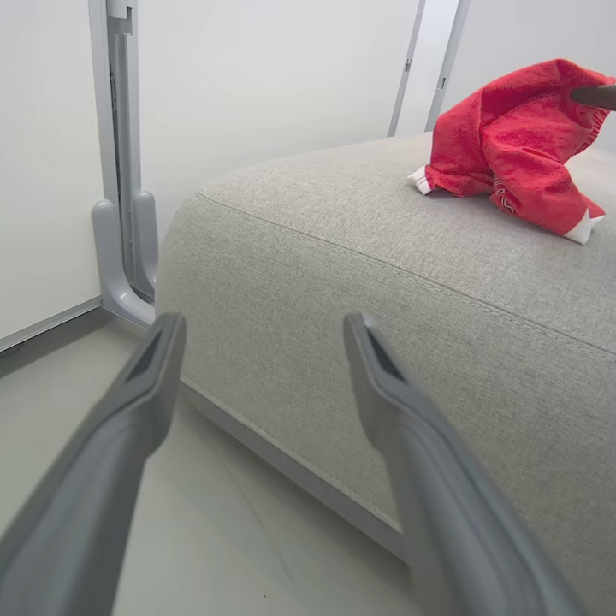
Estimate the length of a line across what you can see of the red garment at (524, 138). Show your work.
True size: about 12.7 cm
Opposite edges: (502, 210), (550, 60)
Size in pixels = sqrt((550 - 502)^2 + (210 - 60)^2) = 157 px
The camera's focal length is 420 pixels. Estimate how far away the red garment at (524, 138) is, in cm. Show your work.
Depth = focal length * true size / size in pixels = 420 * 12.7 / 157 = 34.0 cm
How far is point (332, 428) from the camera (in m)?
0.366
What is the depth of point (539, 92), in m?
0.348
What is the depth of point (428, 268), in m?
0.308
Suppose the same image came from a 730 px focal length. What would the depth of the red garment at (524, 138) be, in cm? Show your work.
Depth = focal length * true size / size in pixels = 730 * 12.7 / 157 = 59.1 cm
